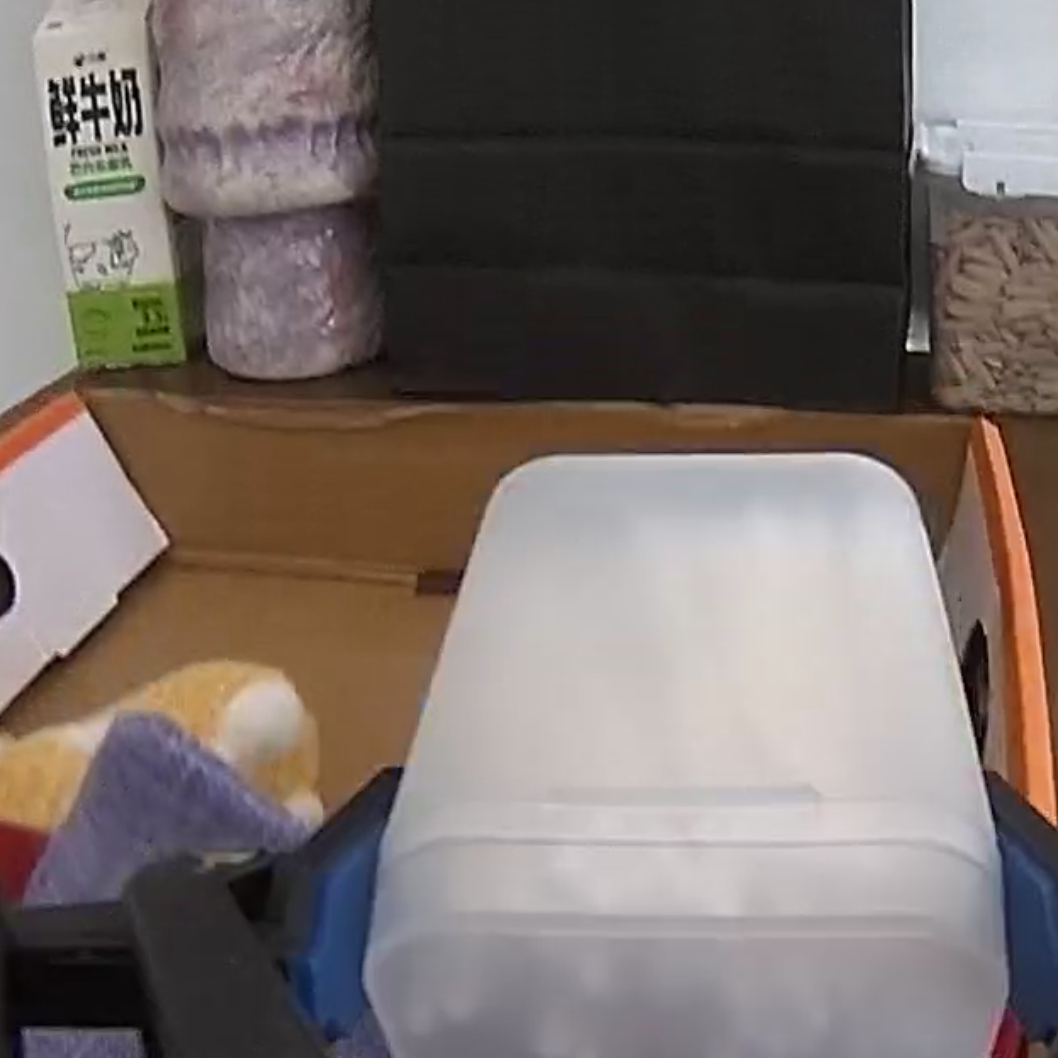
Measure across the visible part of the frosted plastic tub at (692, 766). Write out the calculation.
Physical size ~ 5.4 cm
Edge pixels: (398, 795), (987, 795)
Size in pixels = 987 - 398 = 589 px
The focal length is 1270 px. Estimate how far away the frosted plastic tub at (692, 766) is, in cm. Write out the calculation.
Depth = focal length * physical size / size in pixels = 1270 * 5.4 / 589 = 11.6 cm
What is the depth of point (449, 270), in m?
0.602
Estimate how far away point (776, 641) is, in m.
0.128
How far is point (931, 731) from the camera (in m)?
0.117
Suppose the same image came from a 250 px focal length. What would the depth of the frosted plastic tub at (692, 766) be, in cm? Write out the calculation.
Depth = focal length * physical size / size in pixels = 250 * 5.4 / 589 = 2.3 cm
